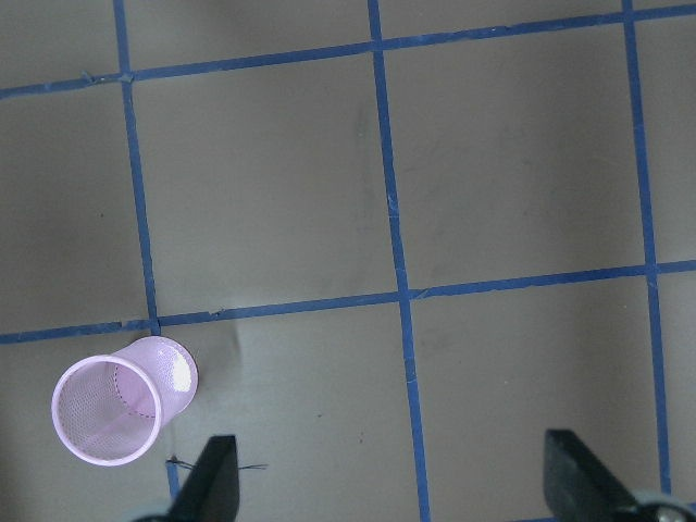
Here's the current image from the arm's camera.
Q1. Point <291, 148>: less than 0.9 m from camera? Answer in JSON.
A1. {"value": true}

Q2. what depth is point <440, 70> at
[metres] Answer in JSON.
A2. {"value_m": 0.480}

Q3. Estimate the distance between the camera and point <138, 274>. [metres] Answer in JSON.
A3. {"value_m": 0.497}

Q4. How much is the distance from point <320, 467> to point <440, 70>? [metres] Answer in JSON.
A4. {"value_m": 0.404}

Q5. Check: point <39, 359> nearer than 0.7 m to camera? Answer in JSON.
A5. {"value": true}

Q6. Checking: how far is point <91, 62> from my camera right now? [metres] Answer in JSON.
A6. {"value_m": 0.487}

Q7. what is distance of point <320, 467> to the camera
[metres] Answer in JSON.
A7. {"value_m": 0.504}

